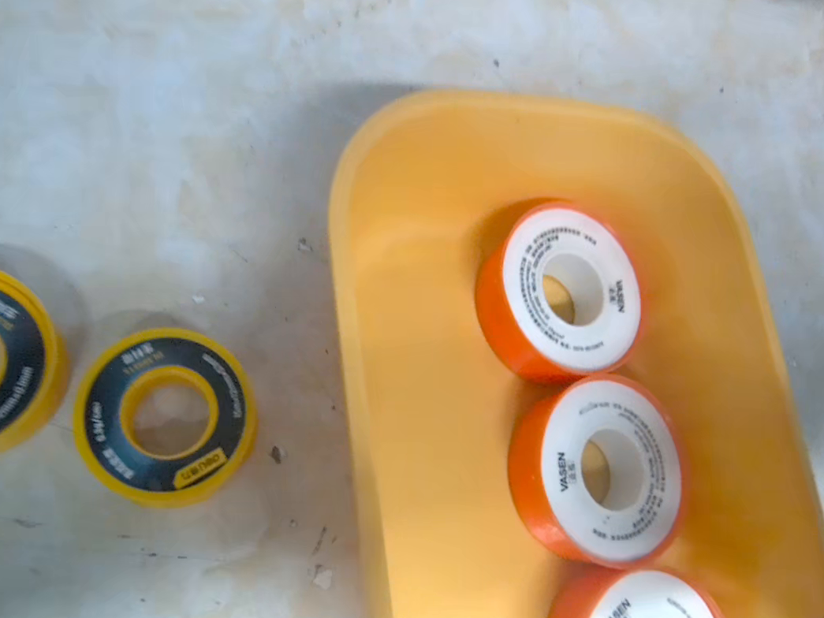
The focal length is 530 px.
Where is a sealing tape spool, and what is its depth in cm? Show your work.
Pixel: (561, 246)
Edge pixels: (535, 207), (577, 377)
Span in the image = √((577 - 535)² + (377 - 207)²) = 175 px
Physical span ≈ 6.8 cm
Depth = focal length × physical span / span in the image = 530 × 6.8 / 175 = 20.6 cm
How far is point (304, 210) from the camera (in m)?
0.218
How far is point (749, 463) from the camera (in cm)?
20.6
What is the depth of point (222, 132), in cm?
21.4
